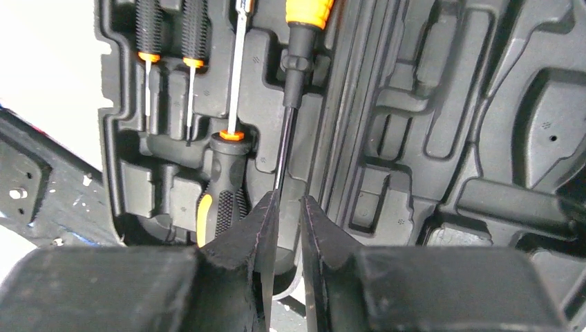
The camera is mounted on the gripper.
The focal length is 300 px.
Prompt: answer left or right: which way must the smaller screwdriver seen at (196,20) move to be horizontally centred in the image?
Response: right

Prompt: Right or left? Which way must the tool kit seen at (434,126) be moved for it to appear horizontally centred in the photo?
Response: left

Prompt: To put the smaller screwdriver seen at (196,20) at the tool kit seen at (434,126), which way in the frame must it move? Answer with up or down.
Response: down

